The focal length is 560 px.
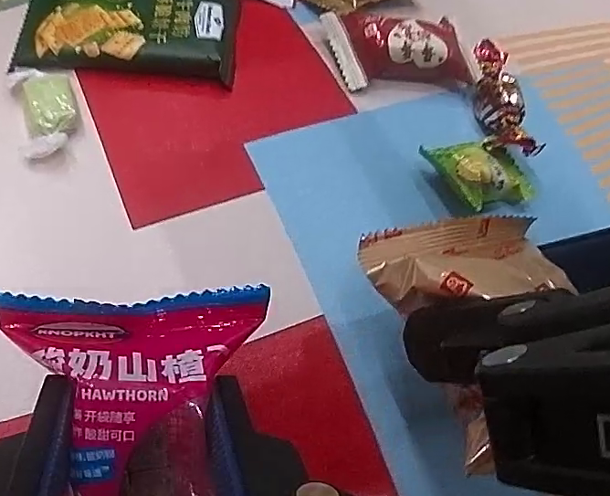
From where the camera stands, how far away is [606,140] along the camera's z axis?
248 millimetres

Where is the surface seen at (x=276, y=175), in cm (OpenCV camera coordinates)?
(-1.0, -2.5, 19.4)

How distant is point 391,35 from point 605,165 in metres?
0.12

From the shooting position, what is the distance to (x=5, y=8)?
0.20m

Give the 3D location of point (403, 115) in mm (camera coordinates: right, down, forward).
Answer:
(41, -52, 219)

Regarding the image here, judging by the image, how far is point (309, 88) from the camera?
0.21m

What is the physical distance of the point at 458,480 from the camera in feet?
0.54

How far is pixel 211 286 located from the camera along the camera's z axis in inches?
6.75

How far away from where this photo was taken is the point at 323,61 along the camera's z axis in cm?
22.3

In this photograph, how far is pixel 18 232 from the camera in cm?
16.4

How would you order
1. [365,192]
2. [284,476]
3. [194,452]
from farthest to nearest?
[365,192]
[194,452]
[284,476]

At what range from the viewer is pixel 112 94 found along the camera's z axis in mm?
194

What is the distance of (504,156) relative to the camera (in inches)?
8.45

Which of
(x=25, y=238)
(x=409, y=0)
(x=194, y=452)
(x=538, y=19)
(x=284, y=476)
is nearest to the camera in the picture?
(x=284, y=476)

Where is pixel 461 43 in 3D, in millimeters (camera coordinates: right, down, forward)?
(73, -86, 229)

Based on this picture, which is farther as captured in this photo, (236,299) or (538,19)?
(538,19)

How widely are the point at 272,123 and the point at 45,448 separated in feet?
0.49

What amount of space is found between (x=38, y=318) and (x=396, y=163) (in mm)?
146

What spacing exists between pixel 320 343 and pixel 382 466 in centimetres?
4.3

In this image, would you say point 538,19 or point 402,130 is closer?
point 402,130

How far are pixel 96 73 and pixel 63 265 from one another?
8.1 cm

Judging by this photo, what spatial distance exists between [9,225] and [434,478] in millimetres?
159

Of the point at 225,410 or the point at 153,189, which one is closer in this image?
the point at 225,410
